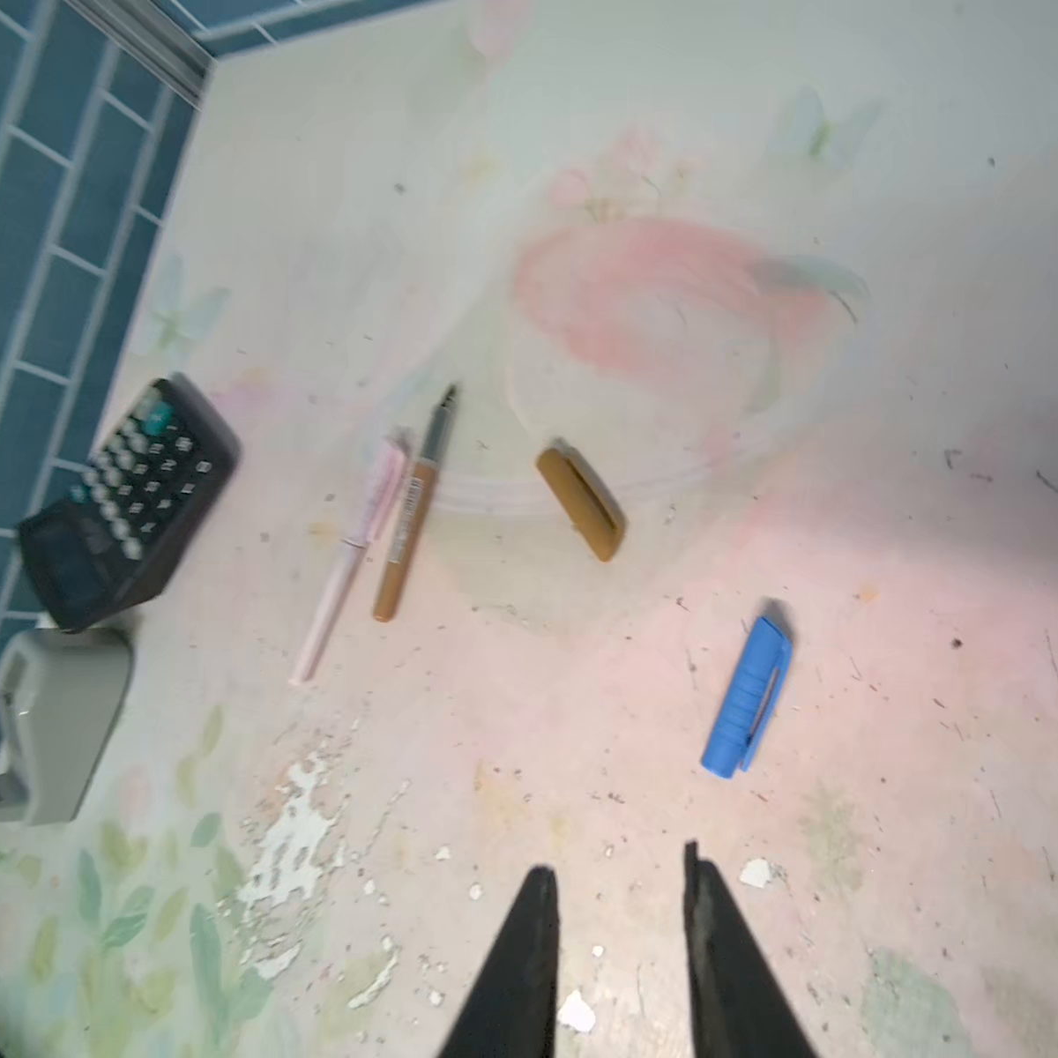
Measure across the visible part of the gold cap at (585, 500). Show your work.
Actual size: about 5.8 cm
Opposite edges: (548, 444), (618, 549)
Apparent size = sqrt((618 - 548)^2 + (549 - 444)^2) = 126 px
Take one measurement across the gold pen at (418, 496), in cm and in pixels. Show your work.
Actual size: about 12.3 cm
Opposite edges: (381, 621), (452, 385)
Apparent size = sqrt((452 - 381)^2 + (621 - 385)^2) = 246 px
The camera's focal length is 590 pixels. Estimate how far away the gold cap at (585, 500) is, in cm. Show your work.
Distance from the camera = focal length * actual size / apparent size = 590 * 5.8 / 126 = 27.2 cm
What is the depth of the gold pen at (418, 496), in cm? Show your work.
Distance from the camera = focal length * actual size / apparent size = 590 * 12.3 / 246 = 29.5 cm
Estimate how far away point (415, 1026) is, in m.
0.27
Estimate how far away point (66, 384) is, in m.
0.50
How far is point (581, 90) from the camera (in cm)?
32.4
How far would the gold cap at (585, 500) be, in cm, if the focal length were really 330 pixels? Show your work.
Distance from the camera = focal length * actual size / apparent size = 330 * 5.8 / 126 = 15.2 cm
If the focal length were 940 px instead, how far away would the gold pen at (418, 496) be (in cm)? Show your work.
Distance from the camera = focal length * actual size / apparent size = 940 * 12.3 / 246 = 47.0 cm
